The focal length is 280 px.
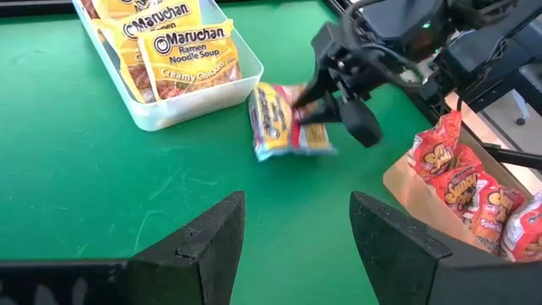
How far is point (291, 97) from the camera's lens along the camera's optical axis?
0.44m

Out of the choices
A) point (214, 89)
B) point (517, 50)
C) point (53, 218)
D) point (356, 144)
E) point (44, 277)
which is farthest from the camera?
point (517, 50)

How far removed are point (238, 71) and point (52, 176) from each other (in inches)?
10.46

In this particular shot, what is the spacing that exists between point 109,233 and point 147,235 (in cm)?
3.8

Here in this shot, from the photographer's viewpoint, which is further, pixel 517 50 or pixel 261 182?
pixel 517 50

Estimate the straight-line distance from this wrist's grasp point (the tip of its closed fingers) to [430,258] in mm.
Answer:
56

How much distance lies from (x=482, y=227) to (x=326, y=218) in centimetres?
22.3

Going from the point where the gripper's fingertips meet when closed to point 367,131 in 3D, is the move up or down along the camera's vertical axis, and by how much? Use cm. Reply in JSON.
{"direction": "up", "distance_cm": 4.8}

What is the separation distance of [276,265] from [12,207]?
28.6cm

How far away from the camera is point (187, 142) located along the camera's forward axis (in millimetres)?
372

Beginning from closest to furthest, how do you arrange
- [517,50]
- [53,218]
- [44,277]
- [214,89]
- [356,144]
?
[44,277]
[53,218]
[214,89]
[356,144]
[517,50]

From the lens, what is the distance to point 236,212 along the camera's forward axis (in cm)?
8.7

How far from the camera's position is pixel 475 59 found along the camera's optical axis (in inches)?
18.18

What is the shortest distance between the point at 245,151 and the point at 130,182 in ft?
0.50

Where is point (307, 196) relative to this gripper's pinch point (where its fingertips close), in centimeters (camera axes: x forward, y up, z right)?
(28.0, -3.8, 3.9)

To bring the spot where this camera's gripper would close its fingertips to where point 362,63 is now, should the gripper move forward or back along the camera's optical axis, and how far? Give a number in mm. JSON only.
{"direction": "forward", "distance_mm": 204}

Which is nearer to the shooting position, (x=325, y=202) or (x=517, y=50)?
(x=325, y=202)

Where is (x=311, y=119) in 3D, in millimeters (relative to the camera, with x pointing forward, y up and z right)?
(394, 51, 54)

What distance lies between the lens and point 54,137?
323mm

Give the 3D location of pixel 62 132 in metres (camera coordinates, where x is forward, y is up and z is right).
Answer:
(0.328, 0.028, -0.255)

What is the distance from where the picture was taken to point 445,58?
50.8 cm

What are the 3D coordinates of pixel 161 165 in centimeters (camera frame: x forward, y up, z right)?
(34.5, -1.2, -14.1)

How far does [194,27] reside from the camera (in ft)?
1.17

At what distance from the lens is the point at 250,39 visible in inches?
20.60

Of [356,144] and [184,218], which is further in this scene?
[356,144]

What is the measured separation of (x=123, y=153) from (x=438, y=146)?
1.427ft

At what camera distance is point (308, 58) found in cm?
55.2
